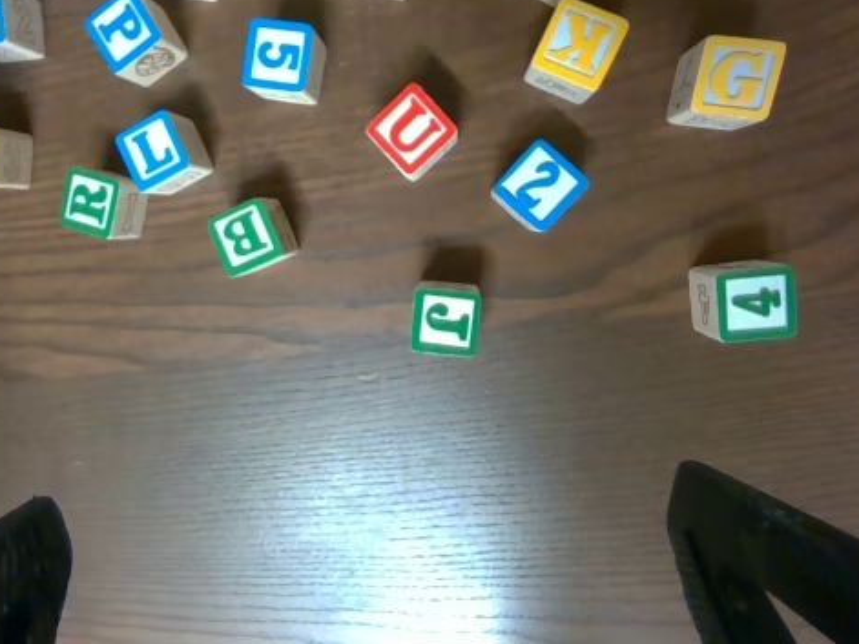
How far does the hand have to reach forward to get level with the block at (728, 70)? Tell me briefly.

Close to 0.184 m.

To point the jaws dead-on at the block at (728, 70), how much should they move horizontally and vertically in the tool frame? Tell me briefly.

Translate 0.152 m right and 0.062 m up.

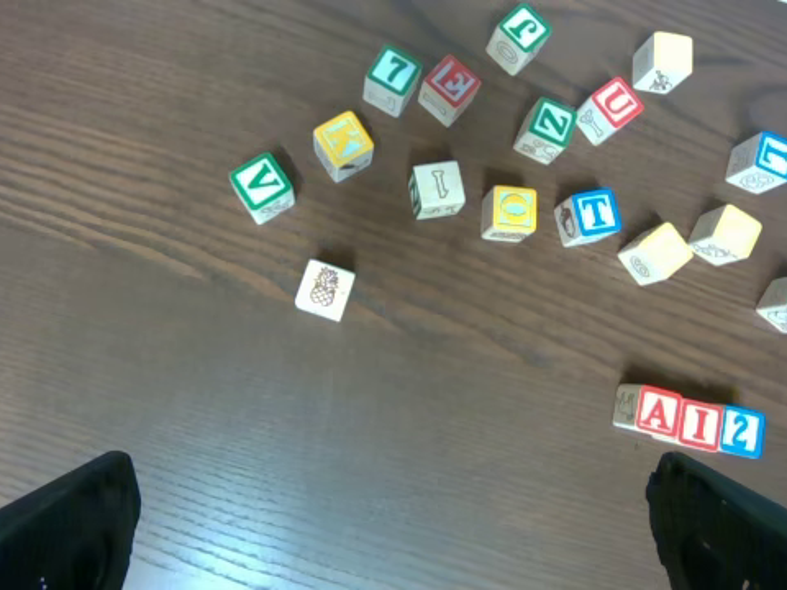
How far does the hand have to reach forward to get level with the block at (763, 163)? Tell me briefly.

Close to 0.314 m.

